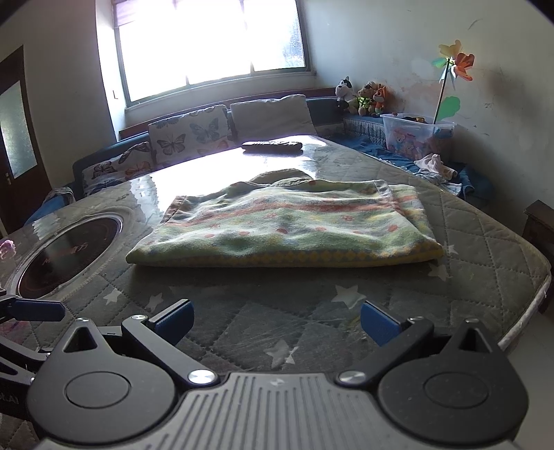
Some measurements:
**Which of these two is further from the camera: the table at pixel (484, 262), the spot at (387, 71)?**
spot at (387, 71)

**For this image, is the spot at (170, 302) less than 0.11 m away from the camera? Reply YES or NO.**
NO

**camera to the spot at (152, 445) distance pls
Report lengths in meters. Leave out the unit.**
0.031

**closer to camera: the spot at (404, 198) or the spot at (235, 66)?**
spot at (404, 198)

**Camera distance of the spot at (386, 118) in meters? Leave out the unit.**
1.353

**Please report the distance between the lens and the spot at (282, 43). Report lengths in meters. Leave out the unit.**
2.301

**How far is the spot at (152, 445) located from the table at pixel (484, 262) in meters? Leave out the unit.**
0.273

